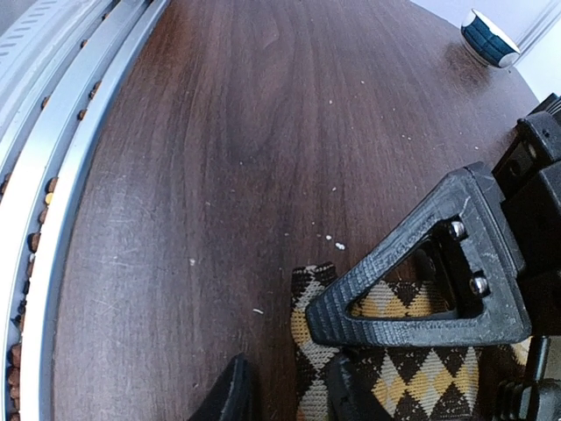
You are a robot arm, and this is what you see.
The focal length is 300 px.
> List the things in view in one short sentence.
There is a dark wooden table, a black robot gripper, a diamond-patterned cloth item, a patterned bowl, and a silvery slatted object with small brown and yellow pieces in its gaps.
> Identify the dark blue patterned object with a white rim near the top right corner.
It is a small bowl.
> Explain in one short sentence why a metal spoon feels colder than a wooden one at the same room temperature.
Metal conducts heat away from your hand faster than wood does.
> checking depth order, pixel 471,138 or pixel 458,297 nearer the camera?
pixel 458,297
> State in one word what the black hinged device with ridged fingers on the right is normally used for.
Gripping
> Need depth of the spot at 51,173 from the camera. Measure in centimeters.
11.2
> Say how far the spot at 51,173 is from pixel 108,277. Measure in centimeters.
6.2
